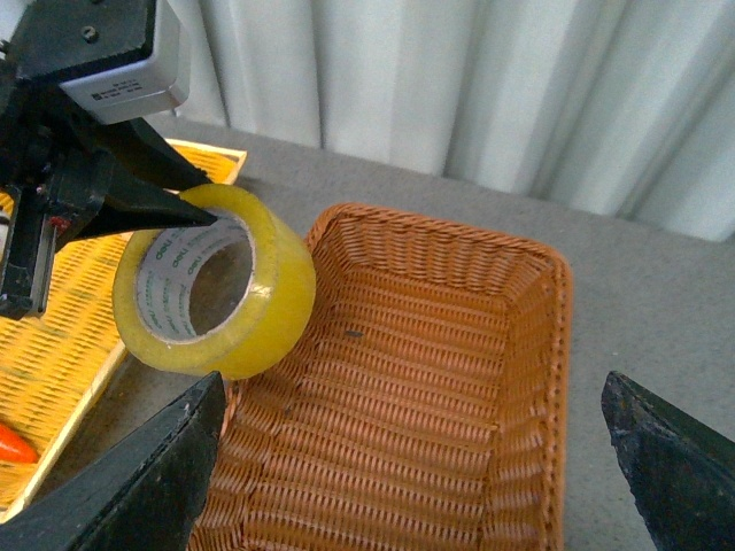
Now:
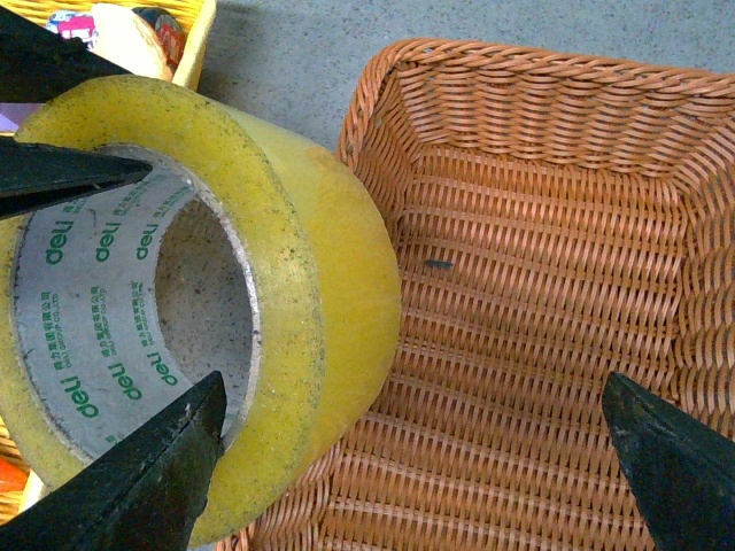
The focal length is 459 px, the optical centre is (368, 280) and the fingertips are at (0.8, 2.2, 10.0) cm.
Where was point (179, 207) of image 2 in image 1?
[214, 251]
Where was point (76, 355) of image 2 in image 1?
[154, 304]
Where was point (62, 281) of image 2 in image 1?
[157, 269]
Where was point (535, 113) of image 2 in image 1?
[420, 250]
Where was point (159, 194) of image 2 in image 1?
[209, 240]
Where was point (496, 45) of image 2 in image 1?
[396, 210]
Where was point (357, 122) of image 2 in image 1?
[311, 242]
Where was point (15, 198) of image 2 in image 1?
[163, 214]
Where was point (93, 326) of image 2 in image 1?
[162, 296]
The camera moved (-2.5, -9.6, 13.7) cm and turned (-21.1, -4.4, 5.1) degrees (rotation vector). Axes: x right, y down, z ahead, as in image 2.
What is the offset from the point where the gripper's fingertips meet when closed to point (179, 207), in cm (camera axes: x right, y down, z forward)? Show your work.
Same point in image 1: (214, 251)
Lens distortion: small
Corrected for the turn = (214, 251) rotated by (21.1, 4.4, -5.1) degrees = (231, 86)
Disparity in y = 86 - 207 = -121 px
Pixels from centre = 86 - 280 = -194 px
Depth = (focal length × move down - pixels from centre × move ahead) / disparity = (459 × (-9.6) - (-194) × 13.7) / (-121) = (-4406.4 - (-2657.8)) / (-121) = -1748.6 / (-121) = 14.5 cm
Right of the camera = (x - centre x) × depth / focal length = (179 - 368) × 14.5 / 459 = -6.0 cm
Down from the camera = (y - centre y) × depth / focal length = (207 - 280) × 14.5 / 459 = -2.3 cm
From the fingertips = (right, down, depth) - fingertips = (-6.0, -2.3, 14.5) - (0.8, 2.2, 10.0) = (-6.8, -4.5, 4.5) cm
Between the fingers? no
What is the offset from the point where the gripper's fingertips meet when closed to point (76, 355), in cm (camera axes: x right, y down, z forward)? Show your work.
Same point in image 1: (154, 304)
Lens distortion: small
Corrected for the turn = (154, 304) rotated by (21.1, 4.4, -5.1) degrees = (183, 150)
Disparity in y = 150 - 355 = -205 px
Pixels from centre = 150 - 280 = -130 px
Depth = (focal length × move down - pixels from centre × move ahead) / disparity = (459 × (-9.6) - (-130) × 13.7) / (-205) = (-4406.4 - (-1781)) / (-205) = -2625.4 / (-205) = 12.8 cm
Right of the camera = (x - centre x) × depth / focal length = (76 - 368) × 12.8 / 459 = -8.1 cm
Down from the camera = (y - centre y) × depth / focal length = (355 - 280) × 12.8 / 459 = 2.1 cm
From the fingertips = (right, down, depth) - fingertips = (-8.1, 2.1, 12.8) - (0.8, 2.2, 10.0) = (-8.9, -0.1, 2.8) cm
Between the fingers? no
